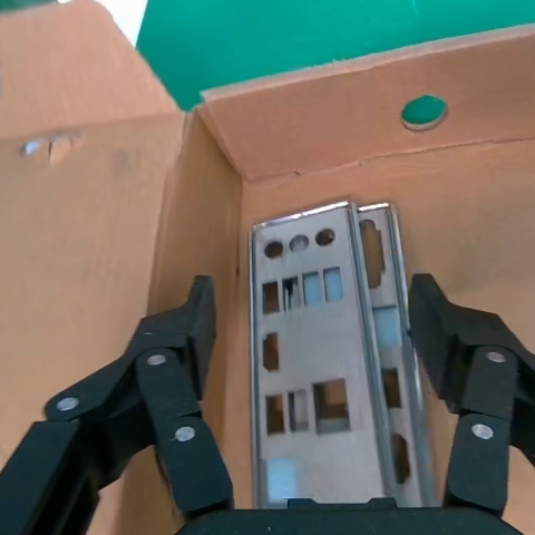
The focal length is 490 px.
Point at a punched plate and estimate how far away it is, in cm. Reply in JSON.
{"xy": [322, 457], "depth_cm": 16.2}
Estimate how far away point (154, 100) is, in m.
0.188
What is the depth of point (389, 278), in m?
0.187
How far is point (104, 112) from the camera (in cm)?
19.2
